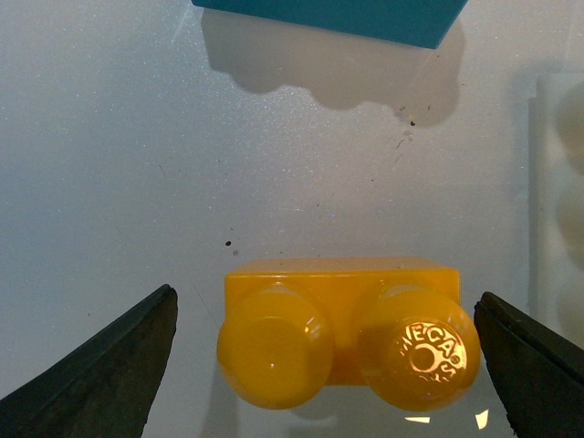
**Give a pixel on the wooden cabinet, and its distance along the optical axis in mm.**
No wooden cabinet in view, so I can't say.

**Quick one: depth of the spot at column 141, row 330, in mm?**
80 mm or so.

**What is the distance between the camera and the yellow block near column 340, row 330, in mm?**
It's roughly 90 mm from the lens.

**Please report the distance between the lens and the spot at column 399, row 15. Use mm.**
116 mm, roughly.

